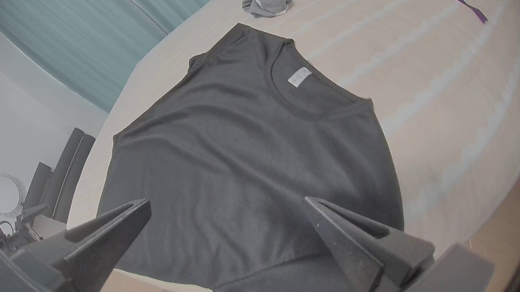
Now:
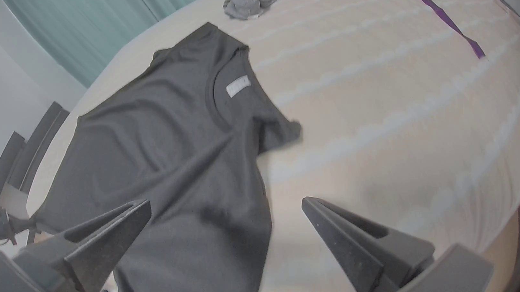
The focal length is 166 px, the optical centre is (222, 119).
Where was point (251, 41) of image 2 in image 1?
[291, 35]
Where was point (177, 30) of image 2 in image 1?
[197, 37]
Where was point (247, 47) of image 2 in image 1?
[292, 41]
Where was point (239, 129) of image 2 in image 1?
[318, 113]
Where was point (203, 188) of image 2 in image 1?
[303, 172]
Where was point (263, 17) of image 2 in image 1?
[291, 12]
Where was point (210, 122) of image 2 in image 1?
[285, 112]
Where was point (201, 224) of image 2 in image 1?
hidden
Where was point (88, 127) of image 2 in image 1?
[130, 144]
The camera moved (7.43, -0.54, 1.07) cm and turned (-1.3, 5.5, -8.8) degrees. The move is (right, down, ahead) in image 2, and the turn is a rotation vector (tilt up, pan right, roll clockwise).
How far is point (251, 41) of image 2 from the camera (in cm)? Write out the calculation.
Match in image 1: (291, 35)
Lens distortion: too large to triangulate
Estimated depth ~ 27.9 cm
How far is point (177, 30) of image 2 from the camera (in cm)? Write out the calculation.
Match in image 1: (197, 37)
Lens distortion: too large to triangulate
Estimated depth ~ 59.8 cm
